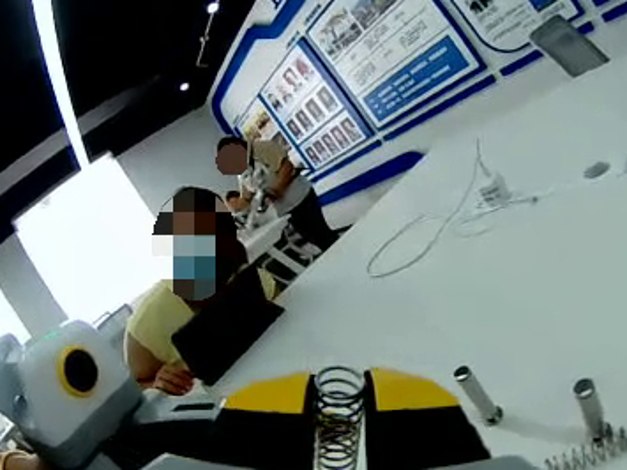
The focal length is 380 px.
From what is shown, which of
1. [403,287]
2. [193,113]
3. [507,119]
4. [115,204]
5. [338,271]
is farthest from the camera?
[193,113]

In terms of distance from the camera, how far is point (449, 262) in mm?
484

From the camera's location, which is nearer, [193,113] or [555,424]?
[555,424]

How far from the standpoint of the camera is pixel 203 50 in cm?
383.5

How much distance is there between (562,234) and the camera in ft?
1.127

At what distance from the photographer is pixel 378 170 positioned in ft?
11.044

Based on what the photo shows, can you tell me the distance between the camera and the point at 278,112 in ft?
12.586

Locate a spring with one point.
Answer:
(336, 439)

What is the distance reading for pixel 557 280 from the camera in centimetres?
29.6

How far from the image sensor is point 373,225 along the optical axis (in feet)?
2.936

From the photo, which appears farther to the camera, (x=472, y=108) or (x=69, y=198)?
(x=69, y=198)

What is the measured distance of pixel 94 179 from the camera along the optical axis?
402.0cm

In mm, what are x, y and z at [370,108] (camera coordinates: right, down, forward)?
(465, -1048, 2940)

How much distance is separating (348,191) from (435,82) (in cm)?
174.0

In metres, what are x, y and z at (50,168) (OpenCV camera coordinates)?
(-3.312, -0.719, 3.746)

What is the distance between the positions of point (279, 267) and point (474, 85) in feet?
5.766

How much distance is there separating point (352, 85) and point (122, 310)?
3443 millimetres

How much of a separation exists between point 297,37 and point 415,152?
1.449 m
